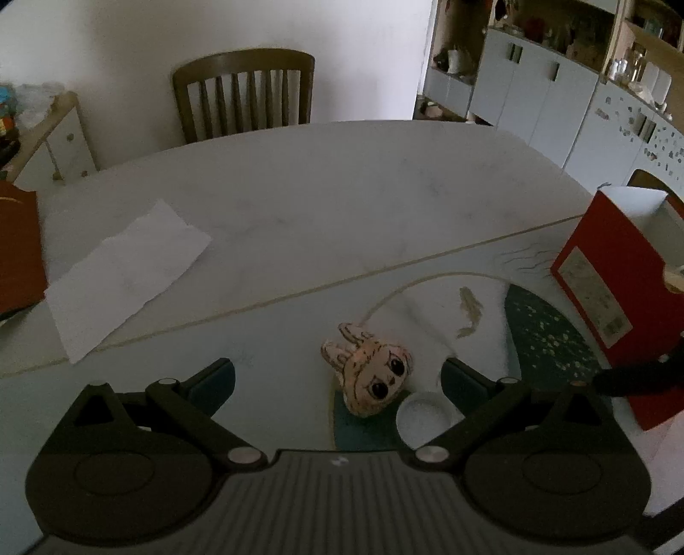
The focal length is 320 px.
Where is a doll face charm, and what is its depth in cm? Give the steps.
Pixel: (371, 369)
Edge pixels: (321, 350), (398, 391)
Size in the image = sqrt((398 - 321)**2 + (391 - 350)**2) = 87 px
Physical size ~ 5.3 cm
Depth = focal length * physical size / size in the image = 320 * 5.3 / 87 = 19.5 cm
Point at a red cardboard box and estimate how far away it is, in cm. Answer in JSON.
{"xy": [609, 268], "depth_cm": 20.7}
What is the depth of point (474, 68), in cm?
209.0
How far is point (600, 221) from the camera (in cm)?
20.7
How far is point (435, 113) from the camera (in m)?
2.422
